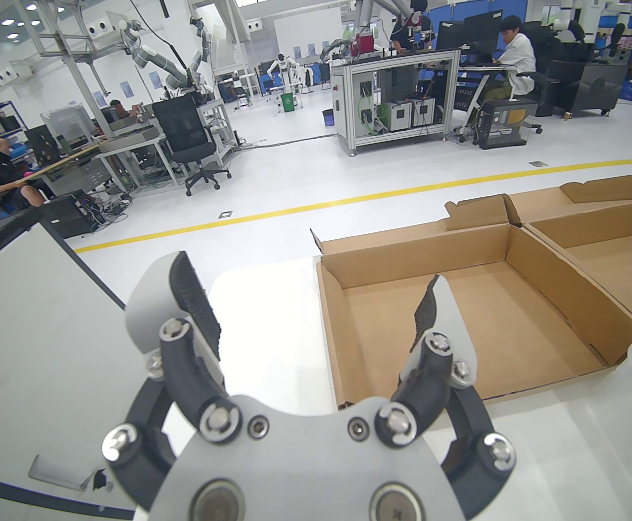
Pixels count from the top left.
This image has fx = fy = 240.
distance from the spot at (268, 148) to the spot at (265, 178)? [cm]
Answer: 130.4
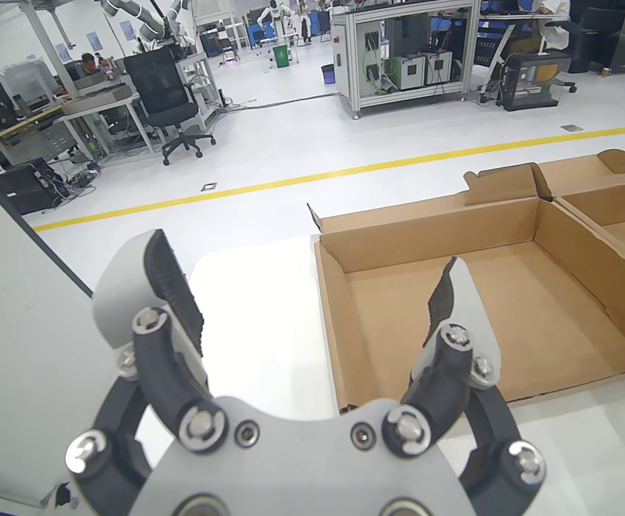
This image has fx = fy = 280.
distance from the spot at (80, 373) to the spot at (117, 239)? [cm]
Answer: 191.6
